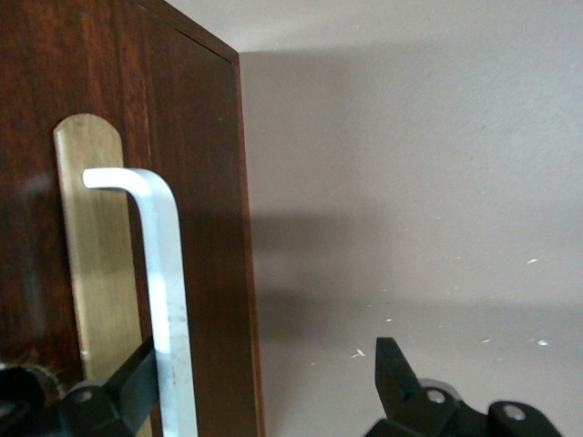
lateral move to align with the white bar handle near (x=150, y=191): left: 4.2 cm
